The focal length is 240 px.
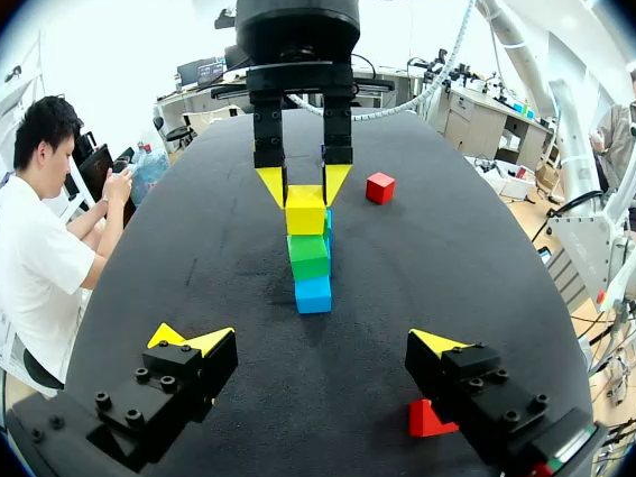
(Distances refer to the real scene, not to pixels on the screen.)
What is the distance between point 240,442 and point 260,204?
0.297 metres

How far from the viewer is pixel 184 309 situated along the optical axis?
0.219 metres

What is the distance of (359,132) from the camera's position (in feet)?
1.720

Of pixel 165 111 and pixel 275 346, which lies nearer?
pixel 275 346

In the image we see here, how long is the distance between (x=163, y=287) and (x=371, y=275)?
0.245 m

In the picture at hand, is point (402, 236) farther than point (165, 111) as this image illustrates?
No

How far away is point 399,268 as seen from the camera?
250 millimetres

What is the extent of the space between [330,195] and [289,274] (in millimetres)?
107

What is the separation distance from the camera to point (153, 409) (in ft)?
0.126

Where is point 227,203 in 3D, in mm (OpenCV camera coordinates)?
(-139, -54, 342)

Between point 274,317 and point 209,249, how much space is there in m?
0.130

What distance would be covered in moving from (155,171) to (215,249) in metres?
1.929

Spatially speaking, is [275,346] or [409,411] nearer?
[409,411]

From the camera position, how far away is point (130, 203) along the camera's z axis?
1.478 m

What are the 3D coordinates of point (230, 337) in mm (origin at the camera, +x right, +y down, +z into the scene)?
(-41, 45, 97)

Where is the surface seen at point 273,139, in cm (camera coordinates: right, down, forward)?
(-3.3, -7.3, 16.3)

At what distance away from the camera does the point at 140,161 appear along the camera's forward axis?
4.940ft

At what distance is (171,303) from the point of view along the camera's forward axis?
0.223m

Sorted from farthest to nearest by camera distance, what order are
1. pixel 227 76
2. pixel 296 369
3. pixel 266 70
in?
pixel 227 76 > pixel 296 369 > pixel 266 70

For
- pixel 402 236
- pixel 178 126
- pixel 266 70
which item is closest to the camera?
pixel 266 70

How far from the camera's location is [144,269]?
10.05 inches

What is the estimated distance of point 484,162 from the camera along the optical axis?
1617 millimetres

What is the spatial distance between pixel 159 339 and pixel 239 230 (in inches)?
6.84
